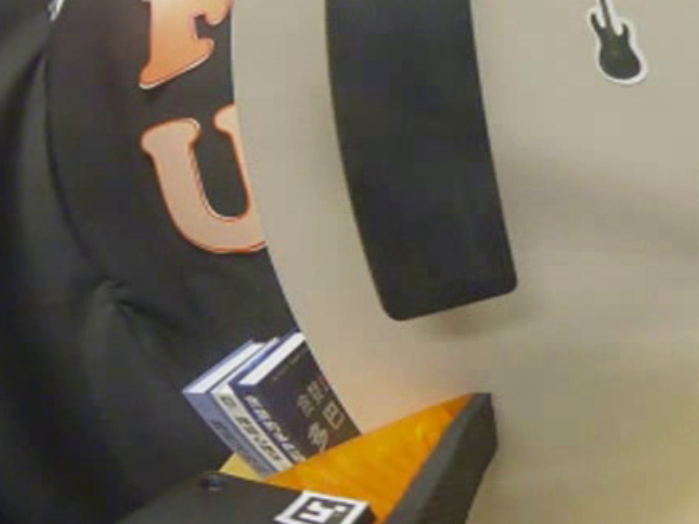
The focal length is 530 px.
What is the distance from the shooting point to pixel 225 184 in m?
1.005

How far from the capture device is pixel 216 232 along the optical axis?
1.037m

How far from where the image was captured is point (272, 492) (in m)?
0.101

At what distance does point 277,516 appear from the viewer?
0.302 ft

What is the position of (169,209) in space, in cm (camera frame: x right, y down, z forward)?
(-39.3, -10.9, 106.6)

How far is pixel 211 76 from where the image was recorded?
0.979 meters

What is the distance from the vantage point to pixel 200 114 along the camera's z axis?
99.9cm

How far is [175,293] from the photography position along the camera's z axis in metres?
1.106

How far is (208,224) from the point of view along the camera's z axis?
1040mm
